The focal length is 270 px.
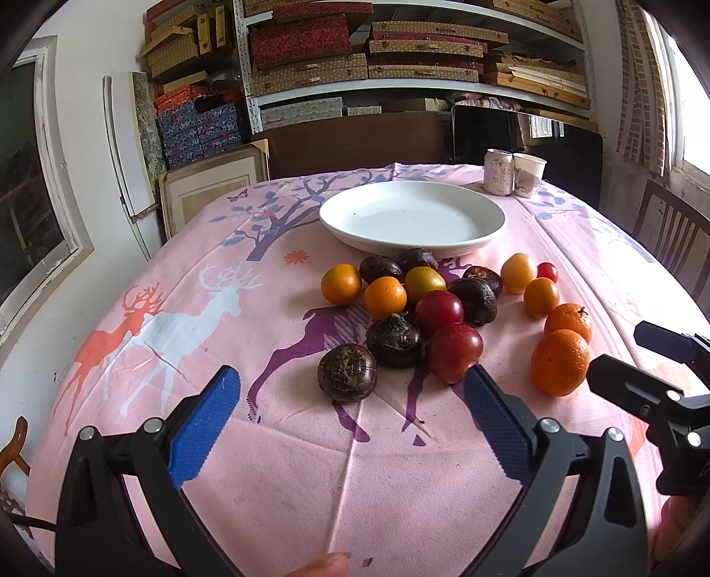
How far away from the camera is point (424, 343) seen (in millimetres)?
199

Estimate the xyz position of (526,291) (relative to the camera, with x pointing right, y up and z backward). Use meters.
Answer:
(0.158, 0.001, -0.211)

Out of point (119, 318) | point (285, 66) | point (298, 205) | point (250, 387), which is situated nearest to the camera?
point (250, 387)

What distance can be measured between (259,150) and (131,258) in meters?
0.831

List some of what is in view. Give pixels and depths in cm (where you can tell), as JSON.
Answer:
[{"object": "wooden chair", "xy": [669, 239]}, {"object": "empty white plate", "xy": [412, 219], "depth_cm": 38.1}, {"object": "dark brown fruit", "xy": [347, 373], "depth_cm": 16.9}]

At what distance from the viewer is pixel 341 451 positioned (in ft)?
0.479

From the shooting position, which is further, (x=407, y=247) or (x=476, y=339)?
(x=407, y=247)

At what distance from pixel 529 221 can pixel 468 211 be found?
0.359 feet

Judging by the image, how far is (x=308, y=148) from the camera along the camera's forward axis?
3.706 feet

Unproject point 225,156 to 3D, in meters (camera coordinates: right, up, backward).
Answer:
(-0.603, 0.647, -1.091)

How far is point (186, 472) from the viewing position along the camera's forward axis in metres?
0.058

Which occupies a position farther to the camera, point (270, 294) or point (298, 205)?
point (298, 205)

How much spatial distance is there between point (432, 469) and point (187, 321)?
0.870 feet

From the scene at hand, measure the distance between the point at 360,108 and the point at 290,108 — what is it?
0.332 m

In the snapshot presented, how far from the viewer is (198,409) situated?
75 millimetres

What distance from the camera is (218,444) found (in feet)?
0.492

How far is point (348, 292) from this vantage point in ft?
0.796

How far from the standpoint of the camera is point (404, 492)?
12.0cm
